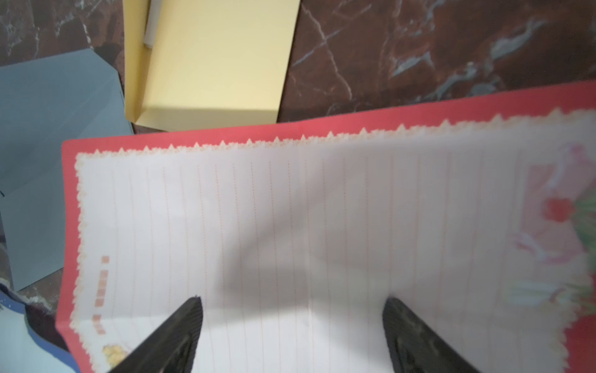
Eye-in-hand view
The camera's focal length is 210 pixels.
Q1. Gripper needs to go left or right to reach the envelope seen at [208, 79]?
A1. Left

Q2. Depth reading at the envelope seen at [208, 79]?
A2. 13 cm

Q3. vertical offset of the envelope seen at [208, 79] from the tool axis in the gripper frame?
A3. Up 9 cm

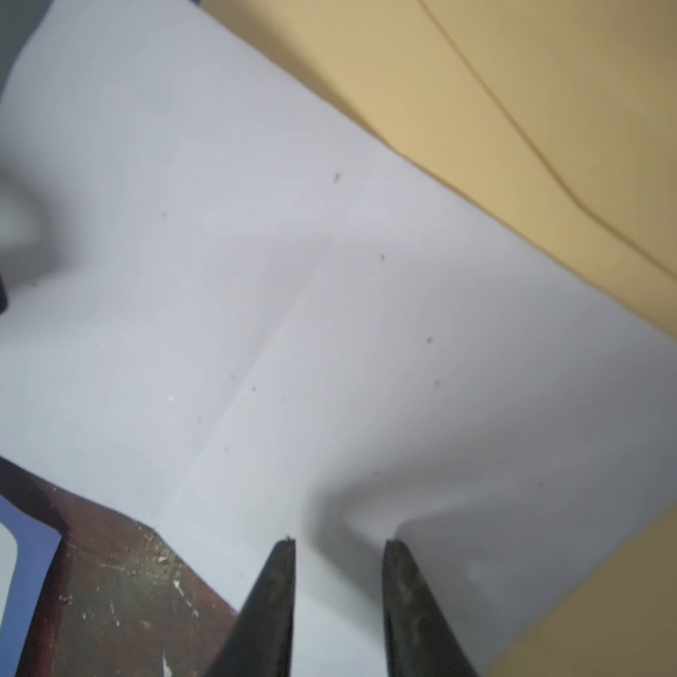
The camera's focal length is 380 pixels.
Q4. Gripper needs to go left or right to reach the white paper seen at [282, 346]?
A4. Left

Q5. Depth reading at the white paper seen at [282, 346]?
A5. 10 cm

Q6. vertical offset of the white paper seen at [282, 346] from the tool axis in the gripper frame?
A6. Up 4 cm

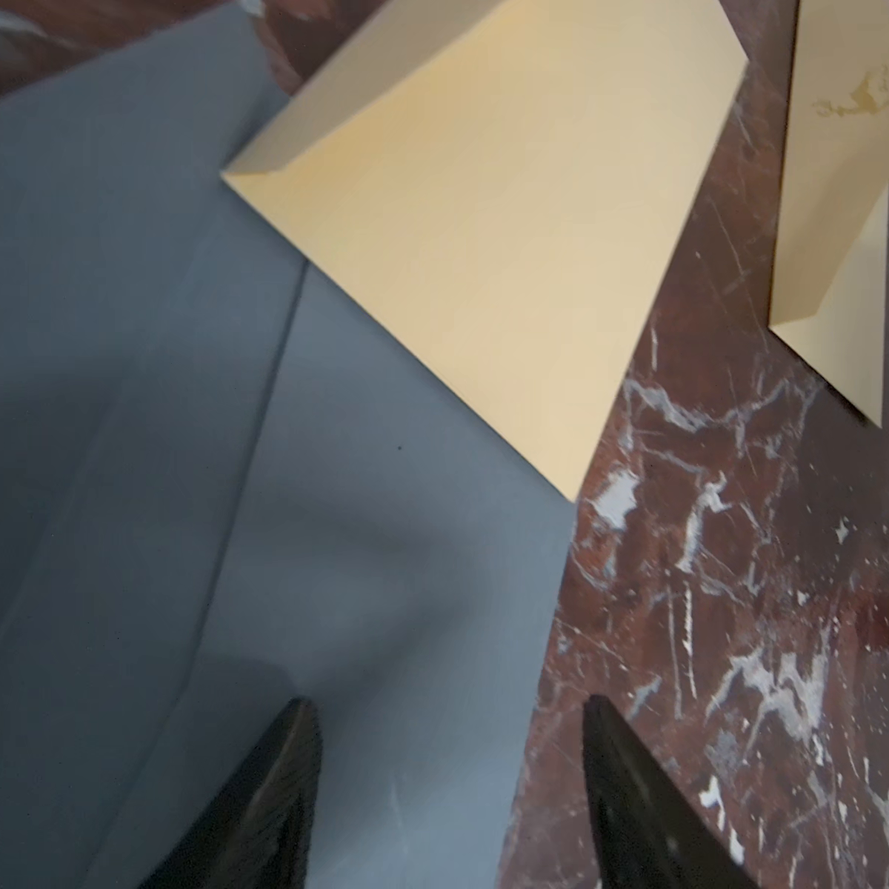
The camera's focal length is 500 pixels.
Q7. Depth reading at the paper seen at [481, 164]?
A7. 13 cm

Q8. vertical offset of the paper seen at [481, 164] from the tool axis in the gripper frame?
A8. Up 9 cm

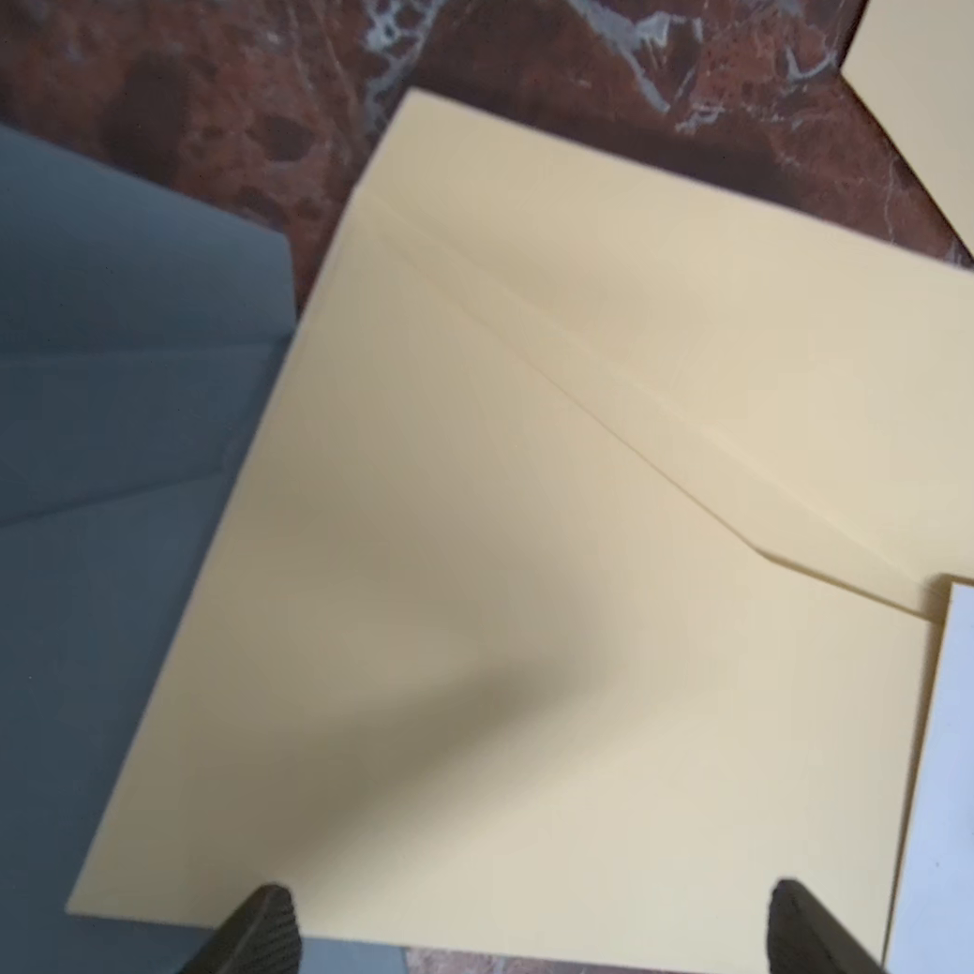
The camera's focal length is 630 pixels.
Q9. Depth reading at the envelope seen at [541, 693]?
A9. 12 cm

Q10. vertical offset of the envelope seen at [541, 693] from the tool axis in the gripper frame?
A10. Up 1 cm

